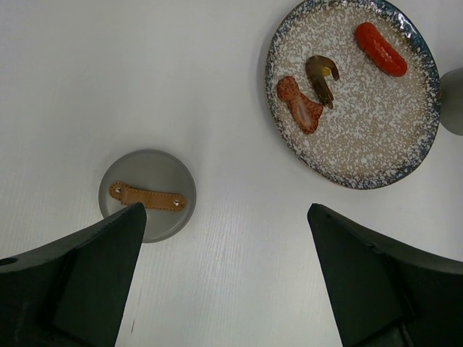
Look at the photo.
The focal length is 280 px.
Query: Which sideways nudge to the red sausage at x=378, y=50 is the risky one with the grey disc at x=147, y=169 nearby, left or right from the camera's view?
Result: left
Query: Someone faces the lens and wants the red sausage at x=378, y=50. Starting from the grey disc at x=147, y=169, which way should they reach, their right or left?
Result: left
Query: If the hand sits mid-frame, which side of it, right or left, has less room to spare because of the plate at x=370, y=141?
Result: right
